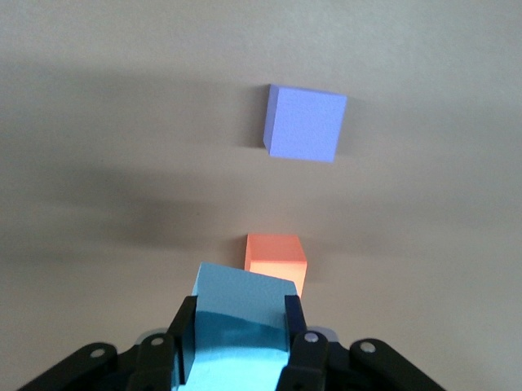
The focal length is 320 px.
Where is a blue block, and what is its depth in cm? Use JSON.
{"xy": [303, 122], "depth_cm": 27.1}
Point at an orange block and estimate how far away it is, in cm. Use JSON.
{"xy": [274, 256], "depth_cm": 34.5}
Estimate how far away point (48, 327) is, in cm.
41.0
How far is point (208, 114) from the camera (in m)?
0.319
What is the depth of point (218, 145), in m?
0.333
